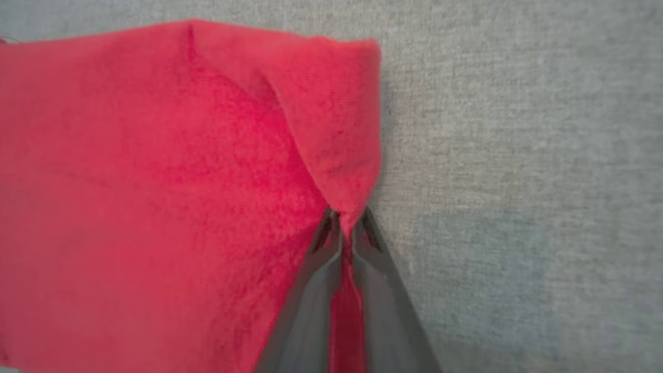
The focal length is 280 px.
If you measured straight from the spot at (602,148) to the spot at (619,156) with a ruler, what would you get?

0.5 cm

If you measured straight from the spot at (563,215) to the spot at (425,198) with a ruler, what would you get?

3.8 cm

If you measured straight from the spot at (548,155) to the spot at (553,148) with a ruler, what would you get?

0.3 cm

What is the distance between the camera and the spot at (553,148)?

7.6 cm

